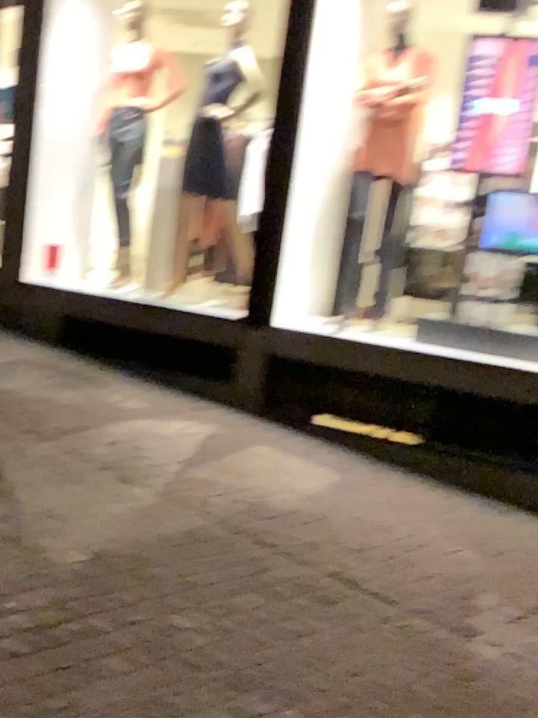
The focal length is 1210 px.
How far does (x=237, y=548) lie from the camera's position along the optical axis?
4.84m

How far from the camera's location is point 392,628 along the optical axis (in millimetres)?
4387

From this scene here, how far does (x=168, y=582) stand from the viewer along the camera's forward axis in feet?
13.8

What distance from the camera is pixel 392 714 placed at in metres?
3.56
